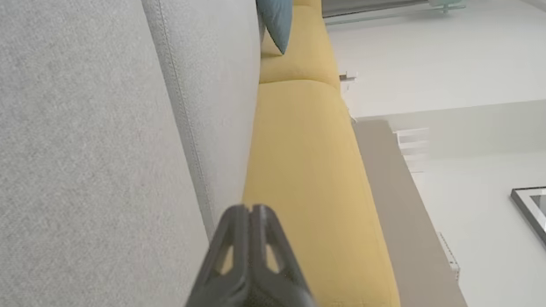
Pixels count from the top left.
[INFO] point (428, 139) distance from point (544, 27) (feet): 5
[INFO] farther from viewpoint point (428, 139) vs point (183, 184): point (428, 139)
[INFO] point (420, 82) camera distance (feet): 8
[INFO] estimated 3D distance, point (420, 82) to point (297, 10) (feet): 3
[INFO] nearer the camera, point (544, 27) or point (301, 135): point (301, 135)
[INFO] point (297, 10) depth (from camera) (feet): 9
